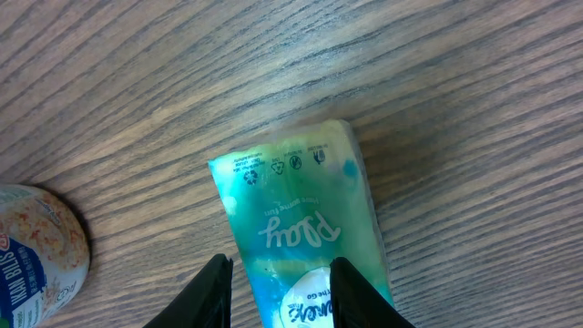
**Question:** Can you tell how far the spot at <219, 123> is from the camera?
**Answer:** 126 mm

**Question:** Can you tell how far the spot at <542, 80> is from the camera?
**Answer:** 105 mm

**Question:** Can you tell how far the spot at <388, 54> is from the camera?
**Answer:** 111 mm

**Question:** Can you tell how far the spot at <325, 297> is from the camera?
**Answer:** 93 mm

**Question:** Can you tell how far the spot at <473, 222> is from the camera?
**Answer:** 117 mm

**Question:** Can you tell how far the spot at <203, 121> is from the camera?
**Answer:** 127 mm

